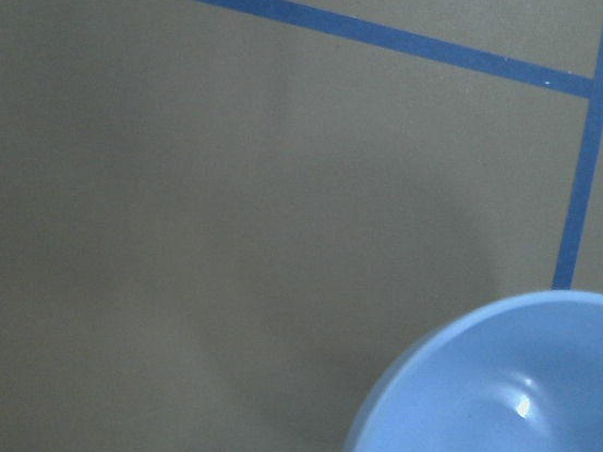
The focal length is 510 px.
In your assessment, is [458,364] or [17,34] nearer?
[458,364]

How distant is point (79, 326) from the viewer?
220mm

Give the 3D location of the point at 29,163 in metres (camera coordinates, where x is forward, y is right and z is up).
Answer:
(0.218, -0.117, 0.027)

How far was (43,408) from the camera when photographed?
0.717 feet

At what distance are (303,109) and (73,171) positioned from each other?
10.5 centimetres

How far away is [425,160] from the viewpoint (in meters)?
0.24

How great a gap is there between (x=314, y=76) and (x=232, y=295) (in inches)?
4.21

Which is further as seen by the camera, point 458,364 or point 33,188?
point 33,188

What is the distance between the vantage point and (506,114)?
0.24 metres

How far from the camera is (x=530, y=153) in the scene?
247 mm

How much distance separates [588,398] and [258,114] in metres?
0.18

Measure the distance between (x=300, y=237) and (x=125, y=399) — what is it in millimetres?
106

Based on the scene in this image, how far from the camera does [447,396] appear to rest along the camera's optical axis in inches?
7.65

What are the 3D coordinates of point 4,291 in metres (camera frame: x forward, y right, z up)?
(0.217, -0.128, -0.028)

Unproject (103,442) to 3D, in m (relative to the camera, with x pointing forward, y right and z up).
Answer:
(0.222, -0.088, -0.097)

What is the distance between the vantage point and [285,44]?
0.760ft

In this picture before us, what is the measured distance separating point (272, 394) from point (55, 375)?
9.6 cm

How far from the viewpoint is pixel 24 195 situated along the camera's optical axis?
0.713 feet

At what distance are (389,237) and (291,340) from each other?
6.6cm

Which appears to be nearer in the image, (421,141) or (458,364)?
(458,364)

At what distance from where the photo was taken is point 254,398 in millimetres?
231
